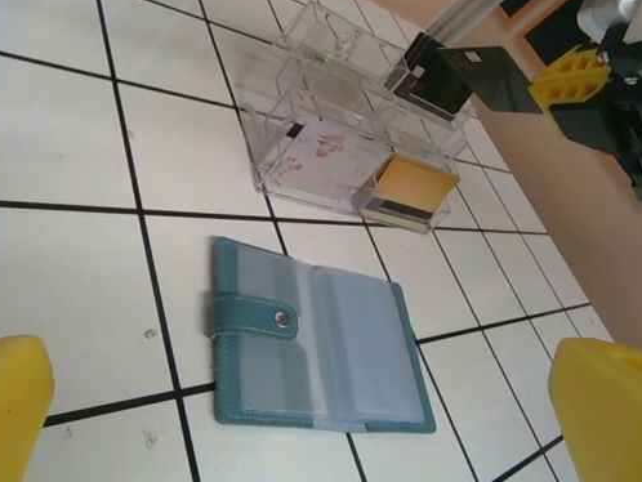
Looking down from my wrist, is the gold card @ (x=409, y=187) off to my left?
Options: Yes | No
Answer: No
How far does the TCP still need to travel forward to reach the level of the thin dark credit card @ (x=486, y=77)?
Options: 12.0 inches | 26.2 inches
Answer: 12.0 inches
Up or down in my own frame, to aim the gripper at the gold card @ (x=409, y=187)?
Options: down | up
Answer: down
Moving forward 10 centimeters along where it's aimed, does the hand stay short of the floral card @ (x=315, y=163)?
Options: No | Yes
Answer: Yes
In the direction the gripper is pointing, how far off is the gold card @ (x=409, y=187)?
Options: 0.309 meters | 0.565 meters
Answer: 0.309 meters
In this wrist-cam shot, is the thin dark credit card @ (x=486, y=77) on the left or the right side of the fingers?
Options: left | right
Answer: right
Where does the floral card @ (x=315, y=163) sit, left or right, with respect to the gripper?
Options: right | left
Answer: right
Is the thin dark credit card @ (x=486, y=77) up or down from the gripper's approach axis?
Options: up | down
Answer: down
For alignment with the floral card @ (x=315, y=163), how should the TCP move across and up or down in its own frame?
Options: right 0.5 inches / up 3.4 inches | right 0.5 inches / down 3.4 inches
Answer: right 0.5 inches / down 3.4 inches
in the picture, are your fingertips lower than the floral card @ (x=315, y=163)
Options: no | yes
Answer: yes
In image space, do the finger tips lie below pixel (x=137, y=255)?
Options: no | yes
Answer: yes
